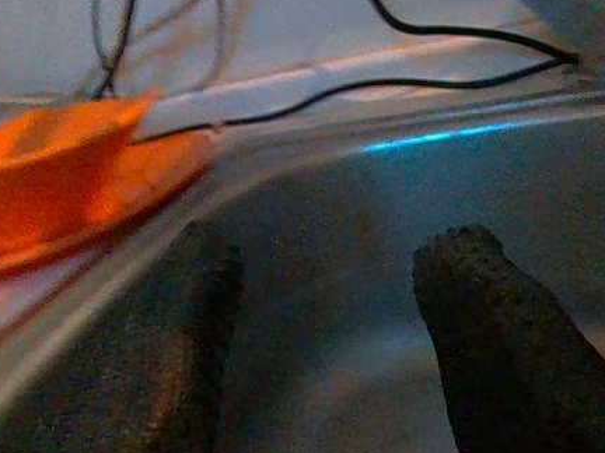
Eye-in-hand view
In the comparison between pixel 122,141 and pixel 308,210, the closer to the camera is pixel 122,141.
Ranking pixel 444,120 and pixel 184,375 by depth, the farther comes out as pixel 444,120.
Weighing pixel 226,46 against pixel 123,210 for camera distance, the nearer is pixel 123,210.
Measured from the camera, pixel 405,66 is 432 millimeters away.
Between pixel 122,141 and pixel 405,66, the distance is 227 millimeters.
